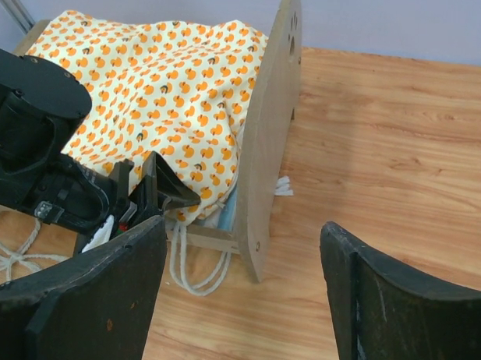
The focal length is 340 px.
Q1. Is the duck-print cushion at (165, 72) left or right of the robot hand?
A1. Looks like left.

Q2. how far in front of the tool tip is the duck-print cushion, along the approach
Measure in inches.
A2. Something like 13.0 inches.

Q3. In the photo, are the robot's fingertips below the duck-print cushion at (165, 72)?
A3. Yes.

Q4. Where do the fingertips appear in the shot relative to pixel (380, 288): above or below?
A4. In the shot, the fingertips are above pixel (380, 288).

